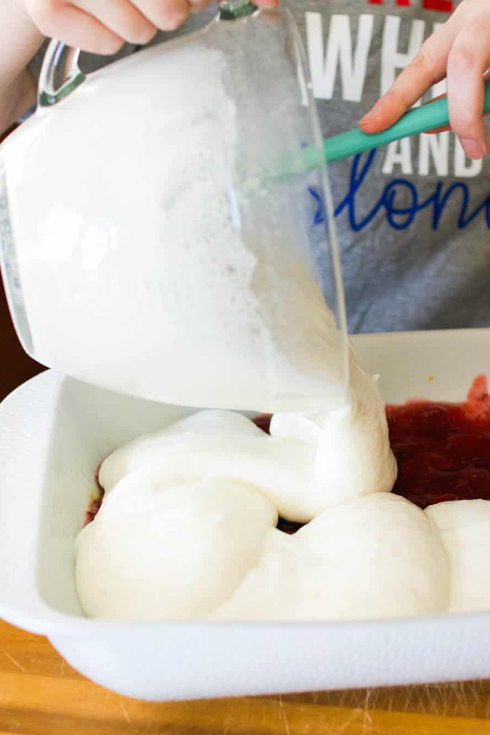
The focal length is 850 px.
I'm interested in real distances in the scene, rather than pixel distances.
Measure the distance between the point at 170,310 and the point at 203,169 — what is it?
7cm

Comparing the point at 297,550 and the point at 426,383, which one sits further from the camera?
the point at 426,383

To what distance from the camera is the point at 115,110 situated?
43 cm

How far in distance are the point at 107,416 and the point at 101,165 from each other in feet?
0.93

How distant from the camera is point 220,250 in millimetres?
420

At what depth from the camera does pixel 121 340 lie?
45 cm

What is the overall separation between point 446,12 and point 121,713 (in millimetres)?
663

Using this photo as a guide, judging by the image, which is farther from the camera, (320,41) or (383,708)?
(320,41)

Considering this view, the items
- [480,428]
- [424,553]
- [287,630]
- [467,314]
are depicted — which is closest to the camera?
[287,630]

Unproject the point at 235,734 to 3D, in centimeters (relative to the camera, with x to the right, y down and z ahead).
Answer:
(-1, 21, 49)

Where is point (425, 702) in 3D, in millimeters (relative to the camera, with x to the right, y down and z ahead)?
(107, 198, 501)

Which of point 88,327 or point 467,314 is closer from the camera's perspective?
point 88,327

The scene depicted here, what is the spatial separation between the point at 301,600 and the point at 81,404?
25 cm

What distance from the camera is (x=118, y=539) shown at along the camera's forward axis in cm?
53

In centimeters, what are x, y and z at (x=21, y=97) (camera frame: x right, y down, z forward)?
(-19, -23, 72)

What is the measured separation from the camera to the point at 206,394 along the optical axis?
1.57ft

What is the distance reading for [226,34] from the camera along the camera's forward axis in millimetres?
444

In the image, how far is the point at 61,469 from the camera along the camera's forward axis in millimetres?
583

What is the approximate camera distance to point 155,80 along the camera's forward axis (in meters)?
0.43

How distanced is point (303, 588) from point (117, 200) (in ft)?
0.80

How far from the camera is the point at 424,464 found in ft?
2.11

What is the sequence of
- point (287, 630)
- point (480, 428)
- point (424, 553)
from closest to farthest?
1. point (287, 630)
2. point (424, 553)
3. point (480, 428)

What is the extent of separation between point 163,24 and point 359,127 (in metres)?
0.13
